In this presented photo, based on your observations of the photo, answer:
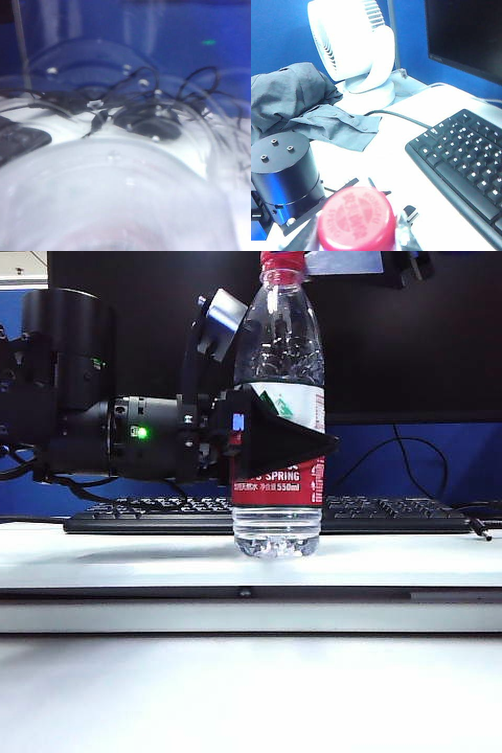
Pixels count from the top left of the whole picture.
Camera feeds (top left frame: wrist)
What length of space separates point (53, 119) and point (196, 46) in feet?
1.098

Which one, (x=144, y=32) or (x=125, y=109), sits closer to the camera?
(x=125, y=109)

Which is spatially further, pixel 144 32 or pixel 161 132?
pixel 144 32

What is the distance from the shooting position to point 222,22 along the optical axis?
475mm

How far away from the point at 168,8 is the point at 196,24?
6.6 cm

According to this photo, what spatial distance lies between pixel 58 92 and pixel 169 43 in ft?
0.889

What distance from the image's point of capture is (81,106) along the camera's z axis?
1.302ft

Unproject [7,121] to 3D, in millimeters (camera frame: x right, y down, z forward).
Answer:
(-148, -5, 302)

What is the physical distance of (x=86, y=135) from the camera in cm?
31.8

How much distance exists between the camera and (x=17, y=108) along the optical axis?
0.369 metres

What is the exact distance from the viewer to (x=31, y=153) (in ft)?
0.891

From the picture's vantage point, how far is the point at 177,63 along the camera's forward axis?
20.58 inches

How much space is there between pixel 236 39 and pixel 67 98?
0.359m

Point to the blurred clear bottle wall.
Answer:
(116, 198)

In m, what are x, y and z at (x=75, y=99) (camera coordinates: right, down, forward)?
(-0.081, -0.042, 0.390)

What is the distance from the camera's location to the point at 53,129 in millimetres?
338

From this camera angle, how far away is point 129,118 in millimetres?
341

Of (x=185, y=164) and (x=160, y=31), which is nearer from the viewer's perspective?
(x=185, y=164)
